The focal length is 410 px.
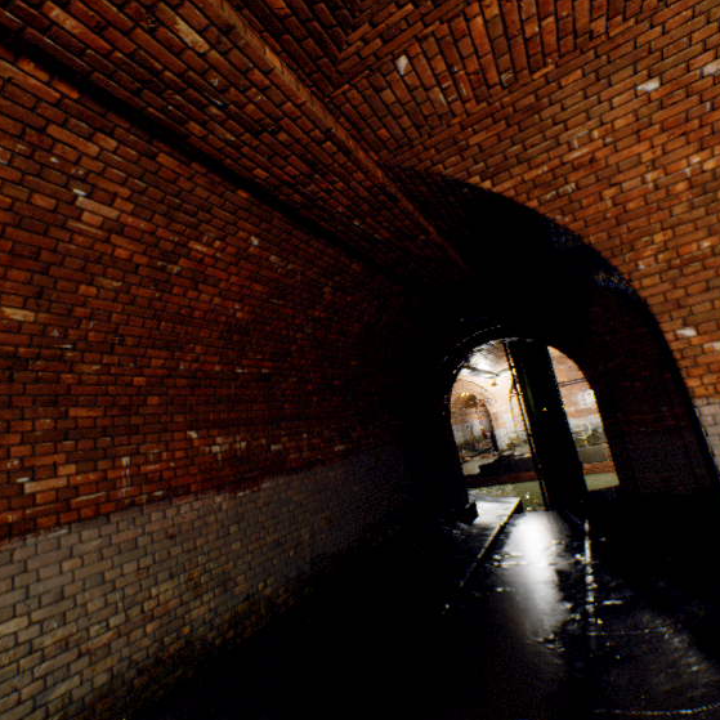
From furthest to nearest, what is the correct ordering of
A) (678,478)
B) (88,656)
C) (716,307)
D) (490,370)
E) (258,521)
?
1. (490,370)
2. (678,478)
3. (258,521)
4. (716,307)
5. (88,656)

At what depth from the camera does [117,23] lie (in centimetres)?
202

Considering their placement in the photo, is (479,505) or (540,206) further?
(479,505)

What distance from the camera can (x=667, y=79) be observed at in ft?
10.5

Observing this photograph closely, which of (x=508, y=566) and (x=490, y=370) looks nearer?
(x=508, y=566)

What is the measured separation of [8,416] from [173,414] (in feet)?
4.65

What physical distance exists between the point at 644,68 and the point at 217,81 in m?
2.96

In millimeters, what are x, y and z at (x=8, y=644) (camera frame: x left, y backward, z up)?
(2420, -2626, -1959)

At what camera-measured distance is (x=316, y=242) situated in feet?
15.2

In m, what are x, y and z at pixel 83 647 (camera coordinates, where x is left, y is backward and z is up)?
(2.15, -2.99, -2.23)

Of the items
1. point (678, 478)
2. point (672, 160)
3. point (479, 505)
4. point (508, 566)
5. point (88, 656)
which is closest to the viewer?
point (88, 656)

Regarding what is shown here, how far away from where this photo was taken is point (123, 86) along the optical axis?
232 cm

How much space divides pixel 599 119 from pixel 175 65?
3.10 metres

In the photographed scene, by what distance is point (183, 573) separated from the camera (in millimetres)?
3877

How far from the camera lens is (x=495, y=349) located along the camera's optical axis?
51.5ft

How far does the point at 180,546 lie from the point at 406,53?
4.47 m

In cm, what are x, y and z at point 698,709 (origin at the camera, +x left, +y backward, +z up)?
(-244, -298, -253)

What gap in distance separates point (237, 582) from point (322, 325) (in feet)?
11.4

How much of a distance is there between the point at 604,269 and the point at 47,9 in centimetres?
471

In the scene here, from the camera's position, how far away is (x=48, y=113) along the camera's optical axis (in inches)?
93.9

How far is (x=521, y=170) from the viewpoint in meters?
3.77

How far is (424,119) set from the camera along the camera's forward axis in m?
3.27
